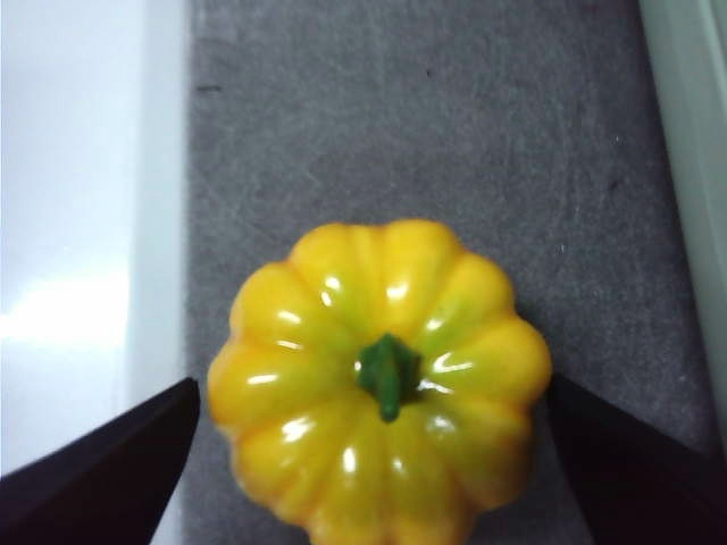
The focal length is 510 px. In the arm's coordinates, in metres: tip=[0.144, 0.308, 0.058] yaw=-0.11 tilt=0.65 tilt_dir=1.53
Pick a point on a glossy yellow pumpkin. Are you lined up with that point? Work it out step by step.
Glossy yellow pumpkin: at (375, 380)
Going straight down, the gripper lands at: (376, 393)
Gap right in the picture ≈ 0.001 m
Gap up in the picture ≈ 0.002 m
Picture right, in the arm's axes = (cos(yaw), sin(yaw)) = (cos(-0.11), sin(-0.11)) = (0.994, -0.110)
Picture up, in the arm's axes = (-sin(yaw), cos(yaw)) = (0.110, 0.994)
Move = gap right · picture right + gap up · picture up = 0.001 · (0.994, -0.110) + 0.002 · (0.110, 0.994) = (0.001, 0.002) m
Goal = tip + move = (0.144, 0.308) + (0.001, 0.002) = (0.145, 0.310) m
Distance to move = √(0.001² + 0.002²) = 0.002 m
Lined up (within 0.02 m)? 0.002 < 0.02, so yes
